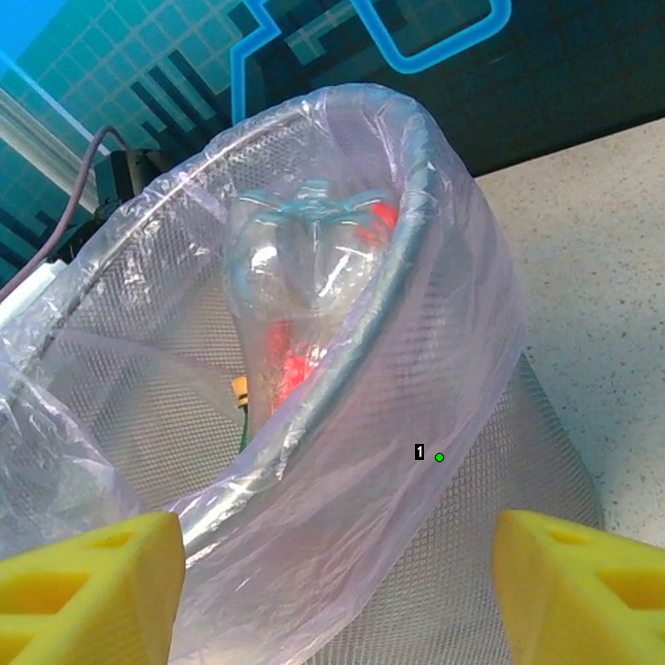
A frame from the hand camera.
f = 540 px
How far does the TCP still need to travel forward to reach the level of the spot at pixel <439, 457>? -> 6.7 centimeters.
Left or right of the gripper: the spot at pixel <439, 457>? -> Right.
